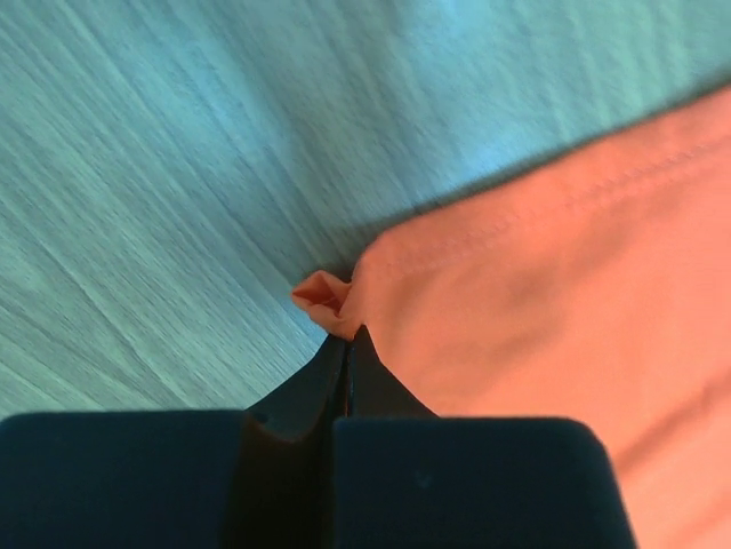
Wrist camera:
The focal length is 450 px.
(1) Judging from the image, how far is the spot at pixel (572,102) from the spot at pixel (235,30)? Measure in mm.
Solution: 90 mm
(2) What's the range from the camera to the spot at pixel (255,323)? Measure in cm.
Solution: 15.5 cm
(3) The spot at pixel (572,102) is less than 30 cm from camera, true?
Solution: Yep
